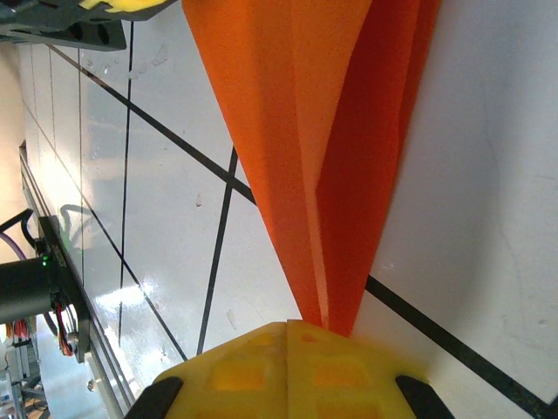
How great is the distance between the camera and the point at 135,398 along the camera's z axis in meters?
0.24

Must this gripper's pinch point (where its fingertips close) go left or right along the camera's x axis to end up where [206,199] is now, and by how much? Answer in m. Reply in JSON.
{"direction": "left", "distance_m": 0.030}

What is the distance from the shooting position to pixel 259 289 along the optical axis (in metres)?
0.12

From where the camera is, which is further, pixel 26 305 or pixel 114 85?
pixel 26 305

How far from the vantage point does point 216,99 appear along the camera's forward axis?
108 millimetres

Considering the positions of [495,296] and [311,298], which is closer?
[495,296]

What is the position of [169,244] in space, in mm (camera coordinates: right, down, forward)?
(-52, 15, 164)

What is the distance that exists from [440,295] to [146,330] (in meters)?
0.18

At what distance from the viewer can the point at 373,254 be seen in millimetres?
77

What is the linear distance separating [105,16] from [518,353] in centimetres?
12.4

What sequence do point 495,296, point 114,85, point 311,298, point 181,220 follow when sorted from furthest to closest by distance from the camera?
point 114,85 → point 181,220 → point 311,298 → point 495,296

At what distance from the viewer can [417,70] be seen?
65 mm

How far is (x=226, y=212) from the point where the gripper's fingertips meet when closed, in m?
0.05

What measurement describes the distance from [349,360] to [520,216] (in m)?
0.04

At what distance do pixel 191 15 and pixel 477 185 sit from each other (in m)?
0.10

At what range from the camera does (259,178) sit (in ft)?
0.31

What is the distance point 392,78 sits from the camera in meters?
0.07

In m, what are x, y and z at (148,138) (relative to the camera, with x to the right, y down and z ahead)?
(-0.063, -0.036, 0.167)

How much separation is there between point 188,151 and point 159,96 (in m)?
0.04

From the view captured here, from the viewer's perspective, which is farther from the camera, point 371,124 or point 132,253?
point 132,253

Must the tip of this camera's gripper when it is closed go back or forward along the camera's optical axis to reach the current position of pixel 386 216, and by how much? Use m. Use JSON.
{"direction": "back", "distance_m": 0.019}

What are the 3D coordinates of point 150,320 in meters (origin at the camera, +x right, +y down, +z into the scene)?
(-0.074, 0.062, 0.199)

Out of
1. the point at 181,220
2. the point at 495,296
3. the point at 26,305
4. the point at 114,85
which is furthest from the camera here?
the point at 26,305

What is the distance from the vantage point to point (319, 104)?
7.5cm

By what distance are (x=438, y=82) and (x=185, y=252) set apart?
0.397 ft

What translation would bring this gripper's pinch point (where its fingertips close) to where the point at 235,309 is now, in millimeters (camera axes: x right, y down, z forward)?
(-18, 1, 34)

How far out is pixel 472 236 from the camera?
0.06 metres
